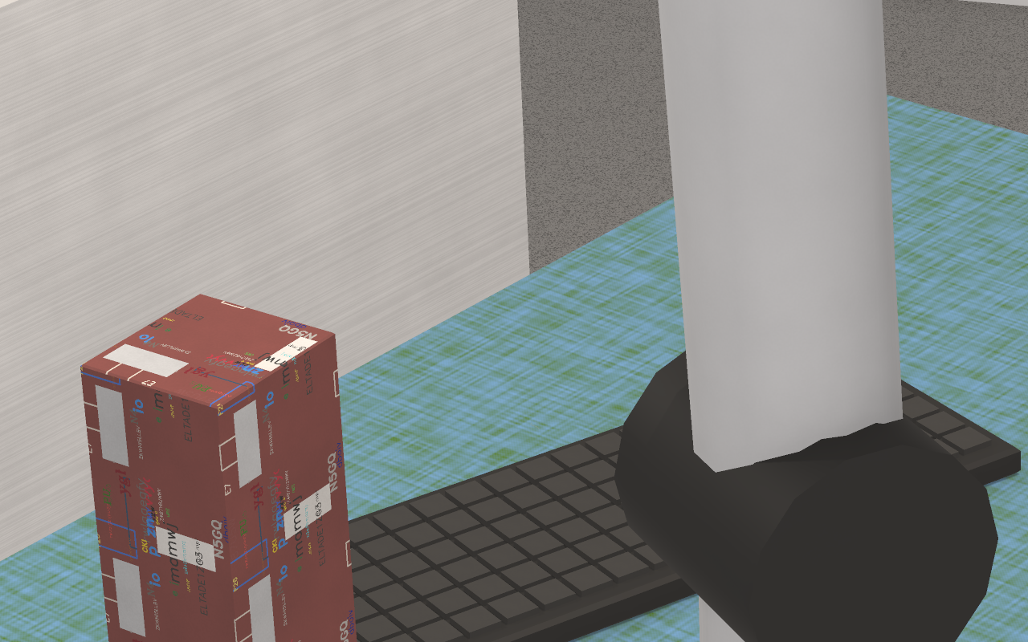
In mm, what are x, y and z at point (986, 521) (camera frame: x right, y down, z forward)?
(175, 74, 1454)

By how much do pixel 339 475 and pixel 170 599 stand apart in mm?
83

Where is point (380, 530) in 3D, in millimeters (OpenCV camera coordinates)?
(-59, 93, 1737)

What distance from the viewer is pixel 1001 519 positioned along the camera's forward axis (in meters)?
1.756

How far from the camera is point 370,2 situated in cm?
227.0

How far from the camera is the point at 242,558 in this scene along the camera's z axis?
4.951 feet

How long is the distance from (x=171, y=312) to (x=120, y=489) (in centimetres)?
7.5

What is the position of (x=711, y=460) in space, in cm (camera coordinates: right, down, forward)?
(7.3, 5.2, 145.4)

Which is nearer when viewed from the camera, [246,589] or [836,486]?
[836,486]

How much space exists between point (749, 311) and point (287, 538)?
23.0 centimetres

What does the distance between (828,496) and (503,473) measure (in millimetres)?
379

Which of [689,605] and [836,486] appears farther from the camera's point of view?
[689,605]

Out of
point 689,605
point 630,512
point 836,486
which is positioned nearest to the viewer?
point 836,486

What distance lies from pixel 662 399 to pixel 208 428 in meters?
0.173

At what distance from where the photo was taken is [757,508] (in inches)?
56.14

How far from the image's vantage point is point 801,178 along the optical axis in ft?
4.528

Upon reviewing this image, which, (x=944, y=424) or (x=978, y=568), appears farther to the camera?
(x=944, y=424)

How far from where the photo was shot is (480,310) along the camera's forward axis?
1.966m

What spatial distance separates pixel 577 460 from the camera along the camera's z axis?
1.787m

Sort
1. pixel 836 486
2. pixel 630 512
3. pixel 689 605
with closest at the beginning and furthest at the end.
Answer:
1. pixel 836 486
2. pixel 630 512
3. pixel 689 605

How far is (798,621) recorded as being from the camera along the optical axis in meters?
1.436

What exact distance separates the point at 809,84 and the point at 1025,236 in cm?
67.2

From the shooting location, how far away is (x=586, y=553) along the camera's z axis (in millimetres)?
1711
